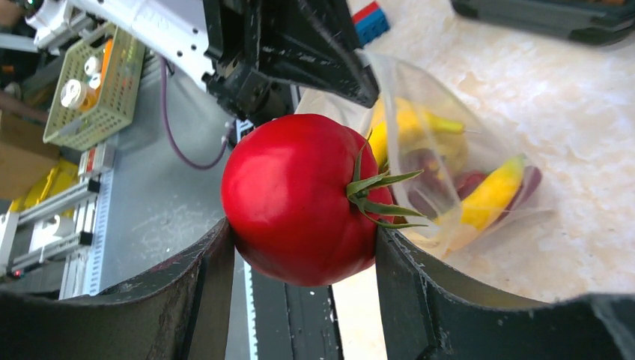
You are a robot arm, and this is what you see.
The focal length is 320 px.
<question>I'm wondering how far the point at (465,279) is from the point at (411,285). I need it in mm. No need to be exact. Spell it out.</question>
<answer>fifteen millimetres</answer>
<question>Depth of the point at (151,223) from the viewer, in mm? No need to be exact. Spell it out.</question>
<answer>six hundred six millimetres</answer>
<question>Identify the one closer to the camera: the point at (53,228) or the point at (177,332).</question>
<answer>the point at (177,332)</answer>
